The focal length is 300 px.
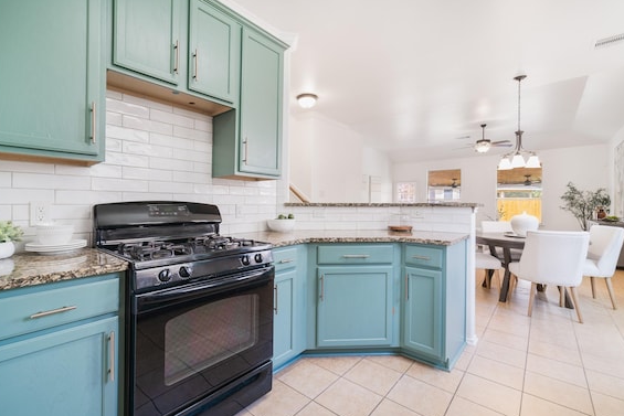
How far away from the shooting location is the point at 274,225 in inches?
95.3

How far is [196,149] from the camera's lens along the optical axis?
207 cm

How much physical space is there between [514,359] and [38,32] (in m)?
3.31

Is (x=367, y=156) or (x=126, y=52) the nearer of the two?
(x=126, y=52)

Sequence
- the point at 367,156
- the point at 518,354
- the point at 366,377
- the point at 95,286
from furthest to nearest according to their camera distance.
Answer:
the point at 367,156 → the point at 518,354 → the point at 366,377 → the point at 95,286

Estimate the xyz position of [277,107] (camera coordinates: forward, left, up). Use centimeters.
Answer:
(230, 27, 77)

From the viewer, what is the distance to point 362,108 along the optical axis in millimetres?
4945

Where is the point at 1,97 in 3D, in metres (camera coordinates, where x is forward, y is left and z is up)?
(1.16, 1.24, 0.44)

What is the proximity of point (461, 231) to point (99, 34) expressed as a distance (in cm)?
261

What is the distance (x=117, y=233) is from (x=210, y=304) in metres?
0.66

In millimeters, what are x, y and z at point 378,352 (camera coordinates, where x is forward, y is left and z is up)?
(2186, -470, -1036)

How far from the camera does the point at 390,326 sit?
2.12m

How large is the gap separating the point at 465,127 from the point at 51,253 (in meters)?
6.66

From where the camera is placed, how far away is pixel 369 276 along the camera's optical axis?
2.08m

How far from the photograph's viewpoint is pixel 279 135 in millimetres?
2309

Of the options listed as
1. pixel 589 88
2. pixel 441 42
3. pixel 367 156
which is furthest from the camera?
pixel 367 156

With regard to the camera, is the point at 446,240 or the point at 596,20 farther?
the point at 596,20

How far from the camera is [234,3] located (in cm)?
224

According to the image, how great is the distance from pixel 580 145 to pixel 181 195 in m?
8.63

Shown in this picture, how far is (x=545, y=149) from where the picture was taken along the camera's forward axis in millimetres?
7470

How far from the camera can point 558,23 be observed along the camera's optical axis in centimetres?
255

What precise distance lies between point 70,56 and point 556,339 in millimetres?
3736
